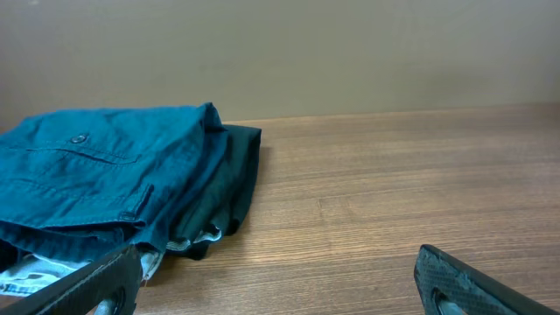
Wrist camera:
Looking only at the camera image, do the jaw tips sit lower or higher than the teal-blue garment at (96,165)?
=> Lower.
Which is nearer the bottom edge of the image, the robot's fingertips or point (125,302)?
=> Point (125,302).
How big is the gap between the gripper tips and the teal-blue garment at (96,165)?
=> 26.9 cm.
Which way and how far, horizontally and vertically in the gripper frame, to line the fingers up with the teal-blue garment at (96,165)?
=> 18.7 cm left; 6.1 cm down.
